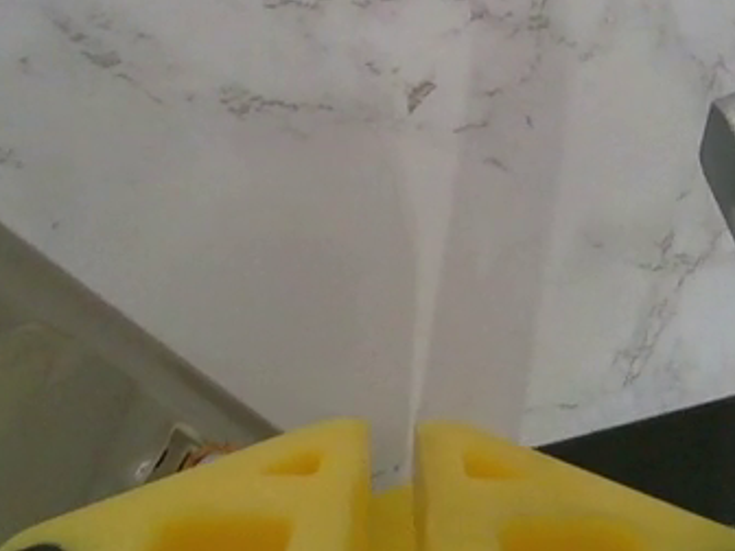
- Camera distance of the spot at pixel [451, 173]? A rough figure will do. Spell it out.
- Two hundred twenty-one millimetres.
- Tell me the distance from the camera to the spot at pixel [534, 149]. A rough figure will do. Spell it out.
- Two hundred fifty-one millimetres.
- Camera distance of the spot at pixel [567, 73]? A rough figure will do. Spell it out.
- Two hundred seventy-two millimetres.
